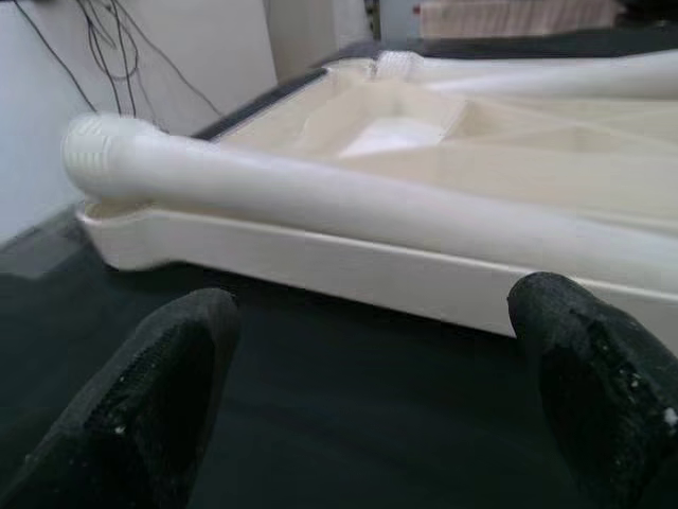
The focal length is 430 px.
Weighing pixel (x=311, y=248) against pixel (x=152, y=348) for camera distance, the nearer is pixel (x=152, y=348).
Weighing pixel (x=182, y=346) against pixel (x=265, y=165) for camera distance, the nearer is pixel (x=182, y=346).
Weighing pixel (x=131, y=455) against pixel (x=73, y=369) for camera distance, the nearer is pixel (x=131, y=455).
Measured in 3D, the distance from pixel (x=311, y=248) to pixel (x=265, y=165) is 4.4 cm.
